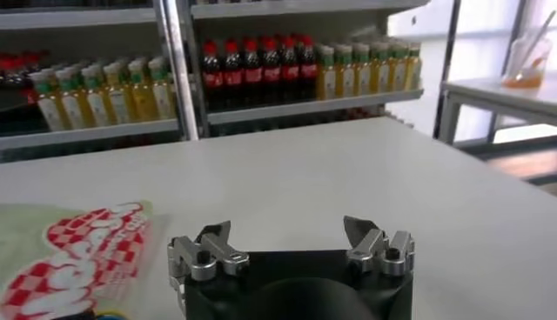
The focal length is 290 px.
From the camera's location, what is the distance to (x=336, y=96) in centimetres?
115.0

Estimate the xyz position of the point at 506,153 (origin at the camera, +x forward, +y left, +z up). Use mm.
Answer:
(2193, -1724, 78)

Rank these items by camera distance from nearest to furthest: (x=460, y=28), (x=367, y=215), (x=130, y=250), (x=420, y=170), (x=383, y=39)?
1. (x=130, y=250)
2. (x=367, y=215)
3. (x=420, y=170)
4. (x=383, y=39)
5. (x=460, y=28)

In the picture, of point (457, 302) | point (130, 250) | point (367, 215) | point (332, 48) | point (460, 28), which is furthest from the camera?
point (460, 28)

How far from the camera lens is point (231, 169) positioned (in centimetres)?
47.5

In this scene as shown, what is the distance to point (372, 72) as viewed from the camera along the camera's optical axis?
1.14 metres

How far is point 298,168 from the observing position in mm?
466

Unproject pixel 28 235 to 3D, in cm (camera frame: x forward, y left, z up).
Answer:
(34.3, 30.4, -8.6)

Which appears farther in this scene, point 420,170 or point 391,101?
point 391,101

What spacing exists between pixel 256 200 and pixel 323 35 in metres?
1.22

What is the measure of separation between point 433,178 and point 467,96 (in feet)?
2.32

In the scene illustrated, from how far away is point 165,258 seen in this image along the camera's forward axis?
29.5 centimetres

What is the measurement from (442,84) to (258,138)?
823mm

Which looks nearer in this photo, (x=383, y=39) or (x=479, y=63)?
(x=383, y=39)

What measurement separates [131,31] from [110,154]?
0.90m

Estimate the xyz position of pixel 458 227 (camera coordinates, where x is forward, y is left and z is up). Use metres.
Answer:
(0.313, -0.193, -0.070)

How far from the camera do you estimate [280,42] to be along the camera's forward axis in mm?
1076

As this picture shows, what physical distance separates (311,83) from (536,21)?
188.3 cm

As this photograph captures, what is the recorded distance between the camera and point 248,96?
1.09 meters

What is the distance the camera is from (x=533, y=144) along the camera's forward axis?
2.30 m

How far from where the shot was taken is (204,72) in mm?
1026

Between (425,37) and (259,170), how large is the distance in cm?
171.6

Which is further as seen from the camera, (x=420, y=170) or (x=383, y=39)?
(x=383, y=39)
